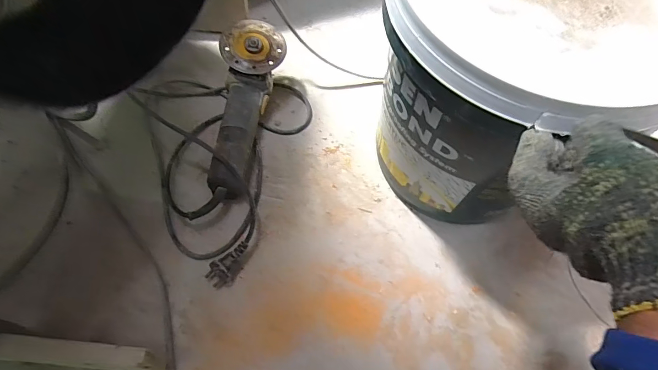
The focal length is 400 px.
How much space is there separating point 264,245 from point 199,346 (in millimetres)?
156

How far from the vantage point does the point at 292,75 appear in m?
0.717

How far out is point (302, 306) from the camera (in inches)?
21.44

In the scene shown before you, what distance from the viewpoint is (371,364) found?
0.514m

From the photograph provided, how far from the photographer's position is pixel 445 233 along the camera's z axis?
590mm

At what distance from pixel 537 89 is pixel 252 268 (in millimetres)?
420

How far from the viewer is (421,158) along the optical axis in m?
0.480

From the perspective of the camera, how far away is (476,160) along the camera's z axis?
412 mm

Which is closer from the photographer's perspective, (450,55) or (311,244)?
(450,55)

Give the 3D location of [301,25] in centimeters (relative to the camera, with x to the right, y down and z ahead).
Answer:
(-5.4, -30.9, 76.6)

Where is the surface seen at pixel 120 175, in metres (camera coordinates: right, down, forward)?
(-0.321, -0.014, 0.608)

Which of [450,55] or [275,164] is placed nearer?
[450,55]

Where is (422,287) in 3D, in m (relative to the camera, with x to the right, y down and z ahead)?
(0.131, 0.144, 0.556)

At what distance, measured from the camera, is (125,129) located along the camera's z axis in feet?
2.107

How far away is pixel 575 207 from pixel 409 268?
35.3 centimetres

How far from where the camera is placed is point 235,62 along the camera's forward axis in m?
0.610

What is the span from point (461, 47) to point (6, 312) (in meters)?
0.562

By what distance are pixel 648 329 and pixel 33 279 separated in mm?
601

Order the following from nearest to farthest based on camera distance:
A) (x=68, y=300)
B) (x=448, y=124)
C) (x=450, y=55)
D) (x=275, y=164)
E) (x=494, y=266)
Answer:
(x=450, y=55)
(x=448, y=124)
(x=68, y=300)
(x=494, y=266)
(x=275, y=164)

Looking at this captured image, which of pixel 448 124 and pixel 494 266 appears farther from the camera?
pixel 494 266

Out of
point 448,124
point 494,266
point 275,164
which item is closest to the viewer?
point 448,124

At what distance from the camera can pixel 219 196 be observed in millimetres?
565

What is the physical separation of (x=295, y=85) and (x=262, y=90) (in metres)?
0.093
